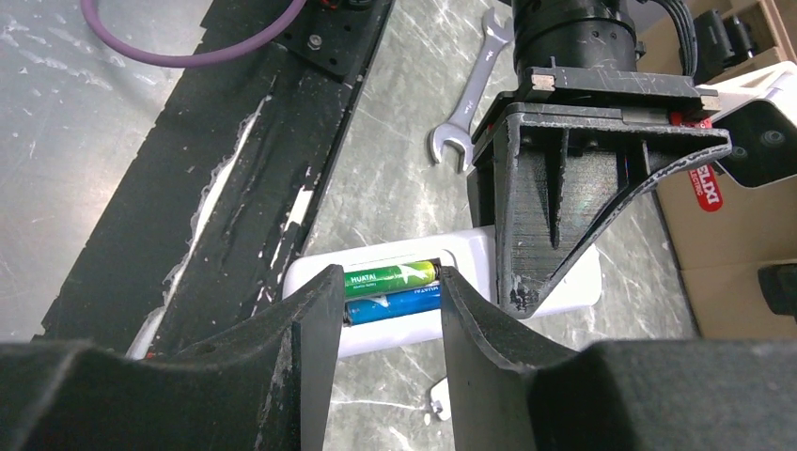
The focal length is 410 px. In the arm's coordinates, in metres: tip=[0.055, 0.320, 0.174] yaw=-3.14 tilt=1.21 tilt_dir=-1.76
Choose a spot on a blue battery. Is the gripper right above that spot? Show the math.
Blue battery: pixel (388, 305)
Where the gripper would land: (372, 280)
Offset right in the picture ≈ 0.008 m
Offset up in the picture ≈ -0.009 m
Picture right, in the arm's axes = (cos(yaw), sin(yaw)) = (cos(-3.14), sin(-3.14)) = (-1.000, -0.002)
Picture up, in the arm's axes = (-sin(yaw), cos(yaw)) = (0.002, -1.000)
Move = offset right · picture right + offset up · picture up = 0.008 · (-1.000, -0.002) + (-0.009) · (0.002, -1.000) = (-0.008, 0.009) m
Goal = tip + move = (0.055, 0.320) + (-0.008, 0.009) = (0.047, 0.329) m
Distance to move = √((-0.008)² + 0.009²) = 0.012 m
Lined up (within 0.02 m)? 0.012 < 0.02, so yes
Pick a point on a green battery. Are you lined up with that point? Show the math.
Green battery: pixel (380, 281)
Where the gripper would land: (372, 280)
Offset right in the picture ≈ 0.004 m
Offset up in the picture ≈ 0.000 m
Picture right, in the arm's axes = (cos(yaw), sin(yaw)) = (cos(-3.14), sin(-3.14)) = (-1.000, -0.002)
Picture up, in the arm's axes = (-sin(yaw), cos(yaw)) = (0.002, -1.000)
Move = offset right · picture right + offset up · picture up = 0.004 · (-1.000, -0.002) + 0.000 · (0.002, -1.000) = (-0.004, 0.000) m
Goal = tip + move = (0.055, 0.320) + (-0.004, 0.000) = (0.051, 0.320) m
Distance to move = √((-0.004)² + 0.000²) = 0.004 m
Lined up (within 0.02 m)? 0.004 < 0.02, so yes
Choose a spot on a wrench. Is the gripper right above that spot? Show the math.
Wrench: pixel (452, 132)
Where the gripper would land: (372, 280)
Offset right in the picture ≈ 0.135 m
Offset up in the picture ≈ 0.172 m
Picture right, in the arm's axes = (cos(yaw), sin(yaw)) = (cos(-3.14), sin(-3.14)) = (-1.000, -0.002)
Picture up, in the arm's axes = (-sin(yaw), cos(yaw)) = (0.002, -1.000)
Move = offset right · picture right + offset up · picture up = 0.135 · (-1.000, -0.002) + 0.172 · (0.002, -1.000) = (-0.135, -0.172) m
Goal = tip + move = (0.055, 0.320) + (-0.135, -0.172) = (-0.080, 0.148) m
Distance to move = √((-0.135)² + (-0.172)²) = 0.219 m
Lined up (within 0.02 m)? 0.219 ≥ 0.02, so no
